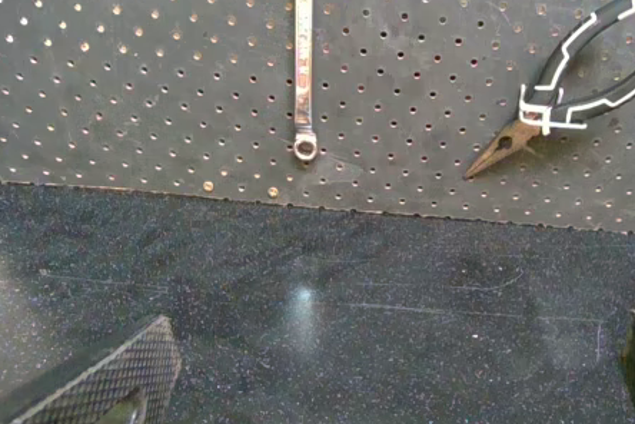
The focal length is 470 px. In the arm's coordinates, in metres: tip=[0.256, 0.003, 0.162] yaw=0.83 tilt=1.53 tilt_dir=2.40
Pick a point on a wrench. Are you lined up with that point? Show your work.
Wrench: at (303, 40)
Going straight down, the gripper lands: below the picture
Offset right in the picture ≈ -0.074 m
Offset up in the picture ≈ 0.245 m
Picture right, in the arm's axes = (cos(yaw), sin(yaw)) = (cos(0.83), sin(0.83)) = (0.675, 0.738)
Picture up, in the arm's axes = (-sin(yaw), cos(yaw)) = (-0.738, 0.675)
Move = offset right * picture right + offset up * picture up = -0.074 * (0.675, 0.738) + 0.245 * (-0.738, 0.675) = (-0.231, 0.111) m
New position = tip + move = (0.256, 0.003) + (-0.231, 0.111) = (0.025, 0.114) m
Length of the move = sqrt((-0.231)^2 + 0.111^2) = 0.256 m
Lined up (within 0.02 m)? 0.256 >= 0.02, so no
